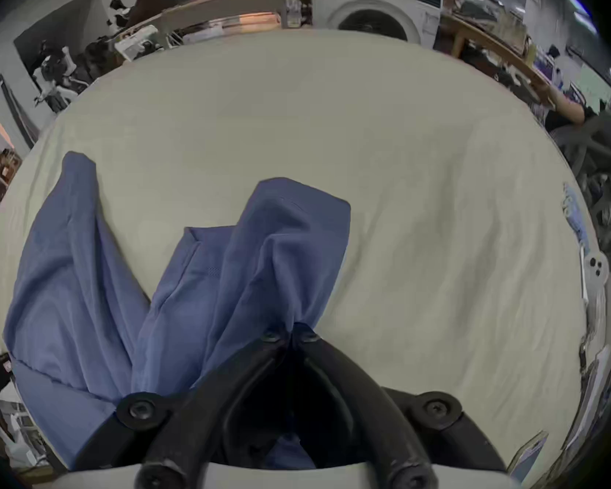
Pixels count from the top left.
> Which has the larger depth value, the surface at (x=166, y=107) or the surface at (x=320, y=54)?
the surface at (x=320, y=54)
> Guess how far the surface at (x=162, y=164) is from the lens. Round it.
15 centimeters
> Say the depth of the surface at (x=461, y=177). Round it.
15 centimeters
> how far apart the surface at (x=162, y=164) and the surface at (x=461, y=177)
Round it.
28 centimeters
